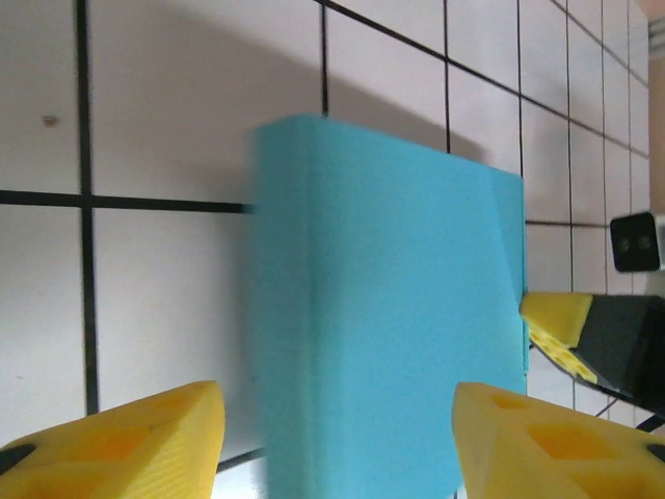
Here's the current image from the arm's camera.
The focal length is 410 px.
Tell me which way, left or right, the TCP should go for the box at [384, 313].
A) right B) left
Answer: A
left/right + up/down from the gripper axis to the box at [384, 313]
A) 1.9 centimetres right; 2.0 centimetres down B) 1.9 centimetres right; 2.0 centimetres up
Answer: A
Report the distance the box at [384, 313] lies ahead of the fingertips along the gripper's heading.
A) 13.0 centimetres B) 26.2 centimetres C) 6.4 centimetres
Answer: C
